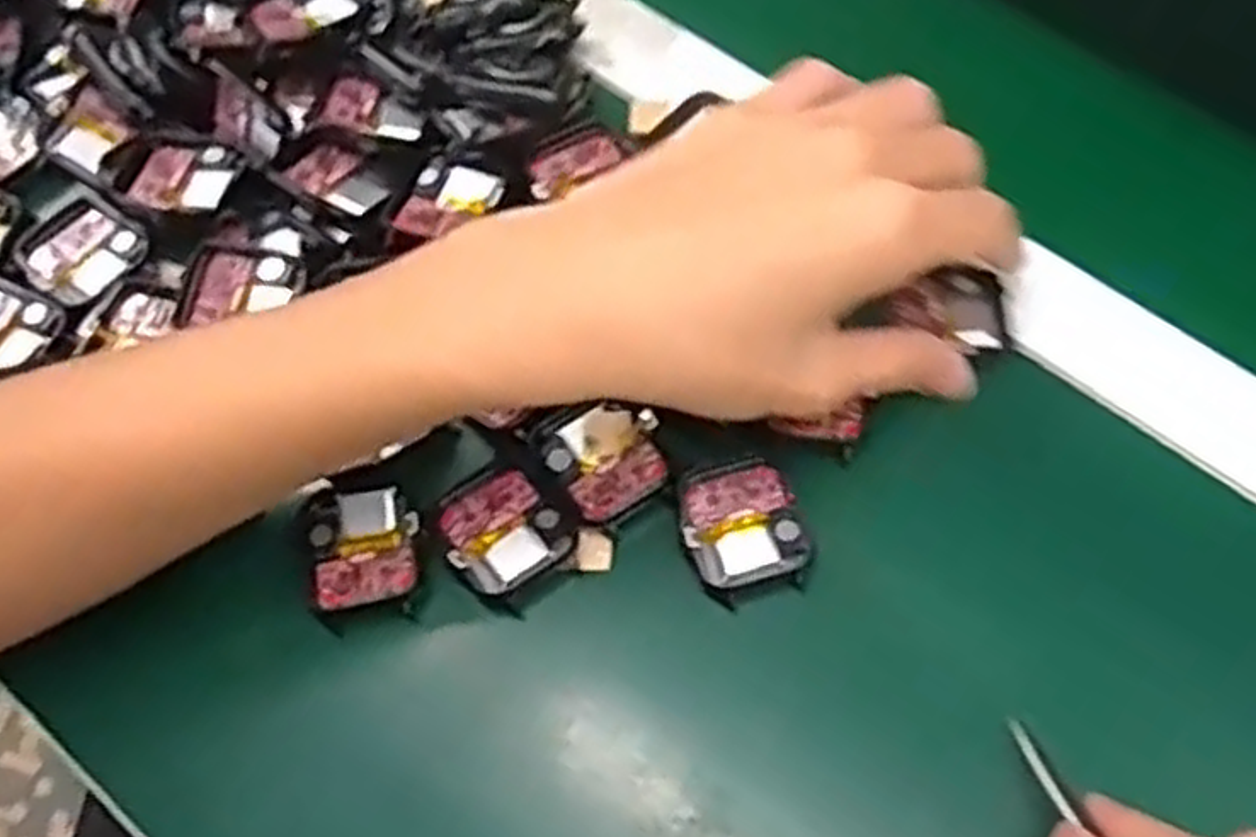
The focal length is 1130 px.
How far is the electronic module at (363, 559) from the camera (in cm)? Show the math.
Opposite edges: (360, 489), (360, 612)
Physical span ≈ 3.9 cm
Span in the image = 612 - 489 = 123 px
Depth = focal length × physical span / span in the image = 1130 × 3.9 / 123 = 35.8 cm
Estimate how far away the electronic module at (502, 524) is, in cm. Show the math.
Opposite edges: (462, 485), (541, 579)
Physical span ≈ 3.9 cm
Span in the image = √((541 - 462)² + (579 - 485)²) = 123 px
Depth = focal length × physical span / span in the image = 1130 × 3.9 / 123 = 35.8 cm
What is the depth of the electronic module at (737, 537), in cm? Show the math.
Opposite edges: (724, 464), (757, 589)
Physical span ≈ 4.0 cm
Span in the image = √((757 - 724)² + (589 - 464)²) = 129 px
Depth = focal length × physical span / span in the image = 1130 × 4.0 / 129 = 35.0 cm
